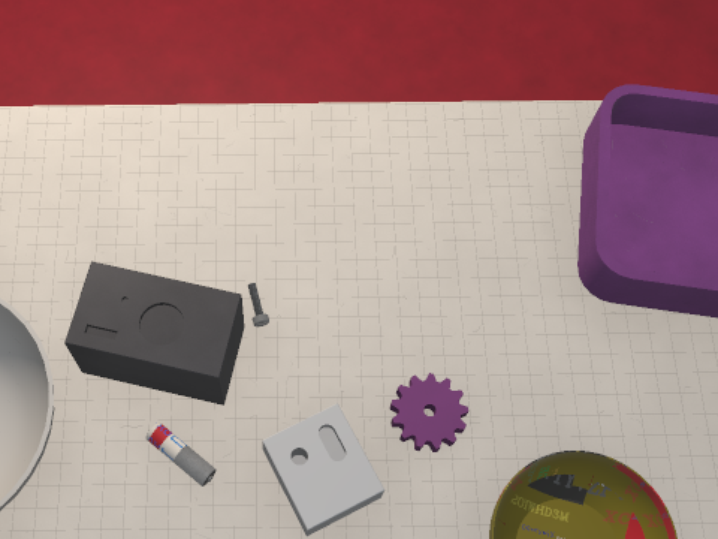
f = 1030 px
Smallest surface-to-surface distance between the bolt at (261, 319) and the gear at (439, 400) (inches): 3.9 inches
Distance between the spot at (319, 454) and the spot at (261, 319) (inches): 4.1 inches
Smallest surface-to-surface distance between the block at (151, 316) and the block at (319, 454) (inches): 1.6 inches
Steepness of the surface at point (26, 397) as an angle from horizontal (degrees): 45°
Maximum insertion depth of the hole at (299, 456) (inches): 0.8 inches
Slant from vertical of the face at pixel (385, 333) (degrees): 90°
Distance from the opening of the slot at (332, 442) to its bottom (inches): 0.3 inches
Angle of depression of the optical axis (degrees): 67°
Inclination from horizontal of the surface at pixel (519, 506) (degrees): 40°
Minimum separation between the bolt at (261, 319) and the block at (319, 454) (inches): 3.0 inches
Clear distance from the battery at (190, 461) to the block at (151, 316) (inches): 0.9 inches
